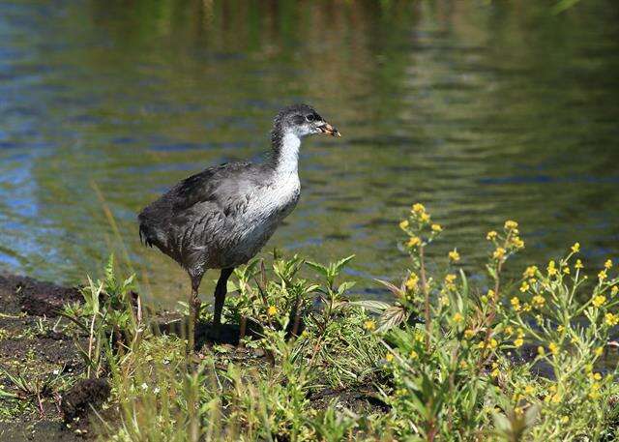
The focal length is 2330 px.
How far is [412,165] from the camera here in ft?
92.3

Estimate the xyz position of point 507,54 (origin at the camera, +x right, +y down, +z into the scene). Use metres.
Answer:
(3.49, -2.94, 41.22)

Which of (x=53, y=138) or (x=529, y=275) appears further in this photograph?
(x=53, y=138)

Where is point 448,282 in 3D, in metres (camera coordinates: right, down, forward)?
(0.62, 0.28, 10.41)

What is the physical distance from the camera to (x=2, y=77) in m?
38.0

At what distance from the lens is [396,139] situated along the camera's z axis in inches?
1204

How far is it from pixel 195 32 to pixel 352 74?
771cm

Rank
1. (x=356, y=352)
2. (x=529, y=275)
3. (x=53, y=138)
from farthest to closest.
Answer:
1. (x=53, y=138)
2. (x=356, y=352)
3. (x=529, y=275)

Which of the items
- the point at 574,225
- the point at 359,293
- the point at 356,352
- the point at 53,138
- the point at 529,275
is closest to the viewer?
the point at 529,275

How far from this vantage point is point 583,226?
23.5 m

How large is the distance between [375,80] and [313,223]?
13.5 meters

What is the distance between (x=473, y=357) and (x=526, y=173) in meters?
16.6

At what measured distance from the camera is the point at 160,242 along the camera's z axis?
52.0 feet

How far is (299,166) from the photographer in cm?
2761

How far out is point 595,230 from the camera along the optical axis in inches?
917

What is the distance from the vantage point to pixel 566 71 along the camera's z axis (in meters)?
38.5

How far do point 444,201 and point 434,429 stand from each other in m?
15.0

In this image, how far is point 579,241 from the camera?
22.6m

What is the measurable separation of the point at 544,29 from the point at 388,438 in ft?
118

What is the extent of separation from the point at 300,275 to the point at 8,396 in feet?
26.3

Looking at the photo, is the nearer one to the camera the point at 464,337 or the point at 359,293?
the point at 464,337

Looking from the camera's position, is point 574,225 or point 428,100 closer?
point 574,225

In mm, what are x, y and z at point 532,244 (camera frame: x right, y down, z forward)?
(2146, 223, 22469)
